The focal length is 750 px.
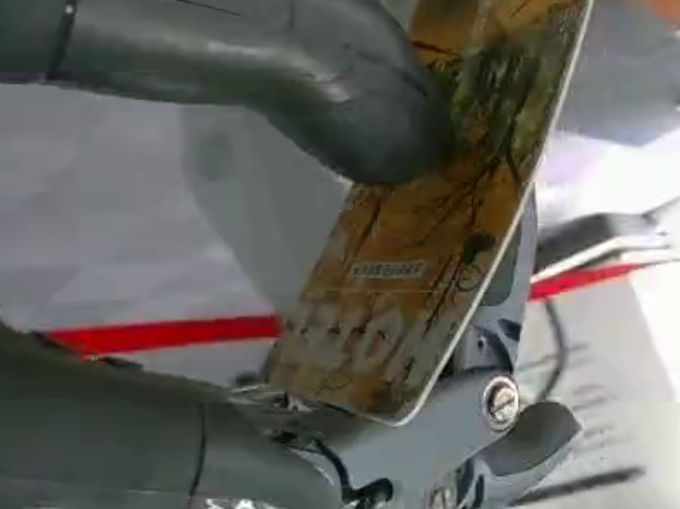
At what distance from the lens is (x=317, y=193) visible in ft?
4.307

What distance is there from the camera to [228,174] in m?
1.321

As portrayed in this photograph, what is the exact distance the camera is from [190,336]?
3.580 feet

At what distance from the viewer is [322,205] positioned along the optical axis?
1.310 metres

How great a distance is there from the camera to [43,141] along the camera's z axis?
88.70 inches

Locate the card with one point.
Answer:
[450,150]

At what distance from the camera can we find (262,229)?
1258 millimetres

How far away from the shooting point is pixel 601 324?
17.304 ft
